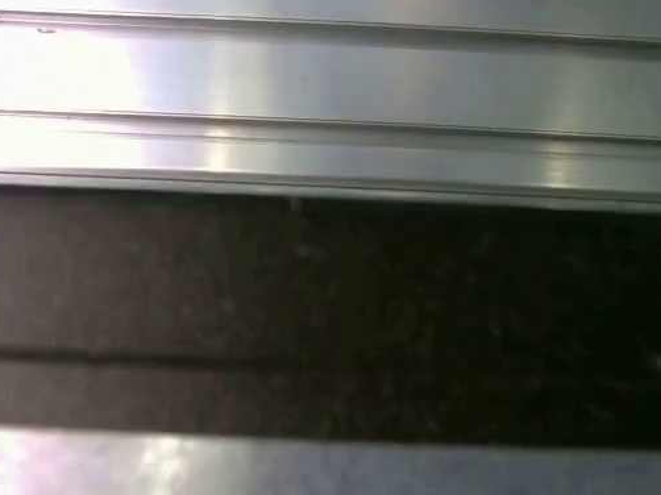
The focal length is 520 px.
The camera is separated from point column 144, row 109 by 21.4 cm.
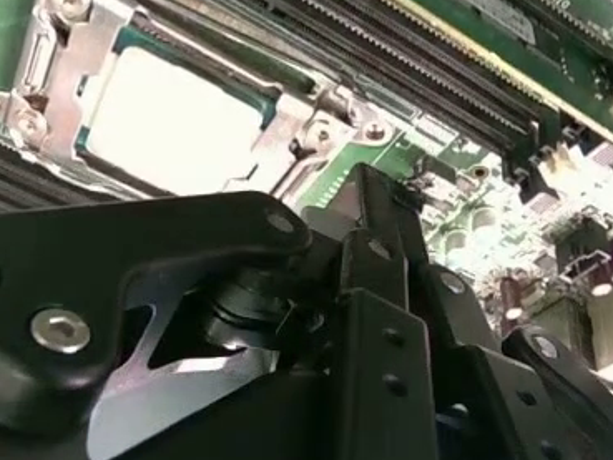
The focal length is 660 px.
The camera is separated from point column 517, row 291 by 21.2 cm.
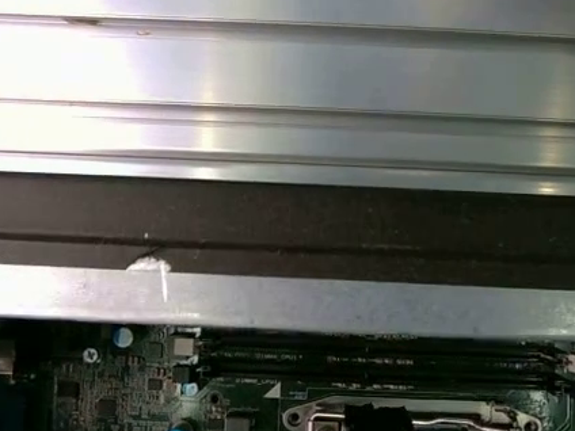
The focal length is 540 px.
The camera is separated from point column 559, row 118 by 23.8 cm.
